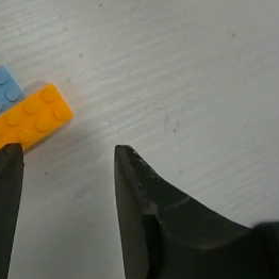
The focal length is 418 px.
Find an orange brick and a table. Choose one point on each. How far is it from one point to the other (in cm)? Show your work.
Orange brick: at (29, 116), depth ~ 15.8 cm
Table: at (194, 92), depth ~ 17.5 cm
Gap across the image ~ 6.8 cm
Depth gap = 17.5 - 15.8 = 1.7 cm
Total distance = sqrt(gap across the image**2 + depth gap**2) = sqrt(6.8**2 + 1.7**2) = 7.0 cm
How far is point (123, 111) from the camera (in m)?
0.17
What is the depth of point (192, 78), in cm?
17.5
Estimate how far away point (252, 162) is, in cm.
17.7
